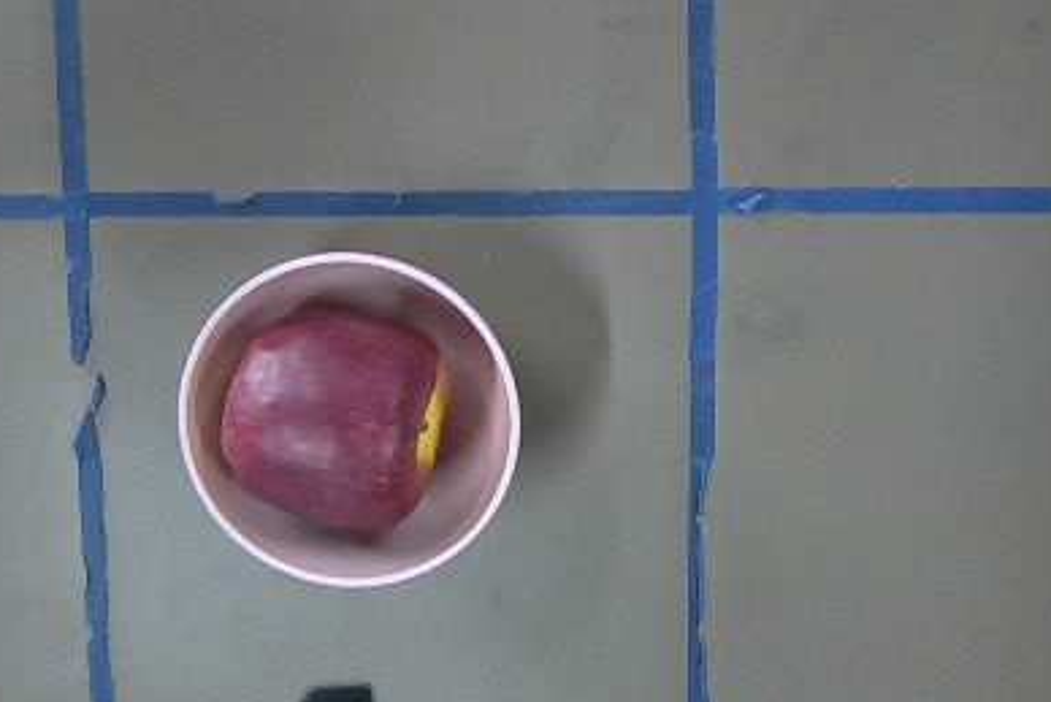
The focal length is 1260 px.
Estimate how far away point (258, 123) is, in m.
0.482
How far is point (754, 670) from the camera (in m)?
0.502
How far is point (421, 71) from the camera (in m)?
0.478
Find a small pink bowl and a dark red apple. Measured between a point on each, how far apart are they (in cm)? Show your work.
Small pink bowl: at (480, 435), depth: about 47.9 cm
Dark red apple: at (331, 426), depth: about 43.0 cm
Gap across the image: about 4.5 cm
Depth gap = 47.9 - 43.0 = 4.9 cm
Distance = sqrt(gap across the image^2 + depth gap^2) = sqrt(4.5^2 + 4.9^2) = 6.7 cm
